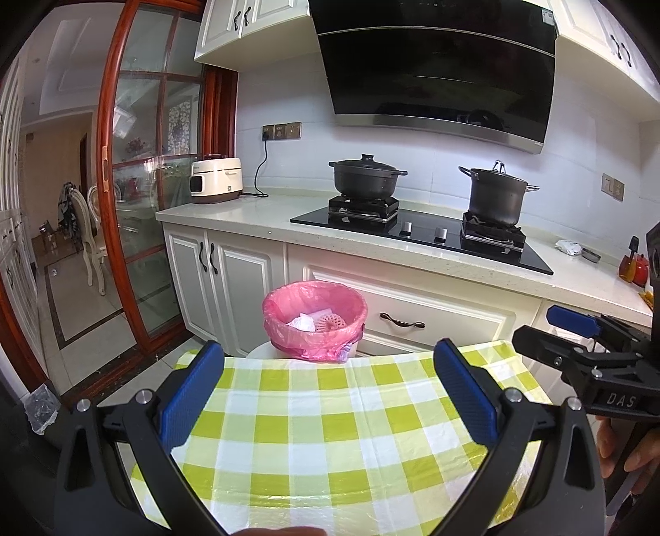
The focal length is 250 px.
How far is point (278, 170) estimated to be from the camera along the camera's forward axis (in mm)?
1314

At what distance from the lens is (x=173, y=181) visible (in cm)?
120.2

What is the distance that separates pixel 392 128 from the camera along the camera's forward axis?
0.995 meters

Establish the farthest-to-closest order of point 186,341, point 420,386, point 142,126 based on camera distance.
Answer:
point 186,341
point 142,126
point 420,386

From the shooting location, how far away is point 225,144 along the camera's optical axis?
4.409 feet

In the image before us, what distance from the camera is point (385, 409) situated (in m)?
0.399

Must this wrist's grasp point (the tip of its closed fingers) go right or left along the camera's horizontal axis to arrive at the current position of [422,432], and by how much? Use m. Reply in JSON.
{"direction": "right", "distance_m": 0.159}

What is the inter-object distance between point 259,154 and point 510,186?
1269 millimetres

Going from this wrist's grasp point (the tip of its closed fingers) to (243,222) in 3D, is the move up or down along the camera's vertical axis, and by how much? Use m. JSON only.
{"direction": "up", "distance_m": 0.191}

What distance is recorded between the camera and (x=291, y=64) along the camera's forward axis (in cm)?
103.4

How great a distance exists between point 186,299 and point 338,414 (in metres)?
1.087

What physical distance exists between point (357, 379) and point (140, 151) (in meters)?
1.408

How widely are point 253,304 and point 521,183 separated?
1.009m

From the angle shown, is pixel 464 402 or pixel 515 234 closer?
pixel 464 402

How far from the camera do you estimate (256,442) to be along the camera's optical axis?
1.071 ft

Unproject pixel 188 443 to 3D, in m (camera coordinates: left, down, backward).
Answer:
(0.230, 0.280, -0.298)

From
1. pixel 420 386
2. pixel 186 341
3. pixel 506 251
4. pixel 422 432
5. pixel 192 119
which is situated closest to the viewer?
pixel 422 432

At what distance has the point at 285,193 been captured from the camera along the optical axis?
53.12 inches

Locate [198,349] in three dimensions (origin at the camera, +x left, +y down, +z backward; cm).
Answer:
(77.3, 45.8, -131.4)

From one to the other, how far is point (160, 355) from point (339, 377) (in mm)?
1303

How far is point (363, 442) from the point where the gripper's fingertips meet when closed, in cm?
32.1

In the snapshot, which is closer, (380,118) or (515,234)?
(515,234)

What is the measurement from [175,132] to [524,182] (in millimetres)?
1647

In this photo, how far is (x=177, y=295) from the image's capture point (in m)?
1.197

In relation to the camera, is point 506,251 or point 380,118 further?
point 380,118

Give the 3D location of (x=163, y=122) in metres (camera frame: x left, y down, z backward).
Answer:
(0.907, -0.820, -0.999)

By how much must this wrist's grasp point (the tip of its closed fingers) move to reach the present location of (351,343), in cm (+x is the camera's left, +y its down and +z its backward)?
(-4.8, 11.7, -39.4)
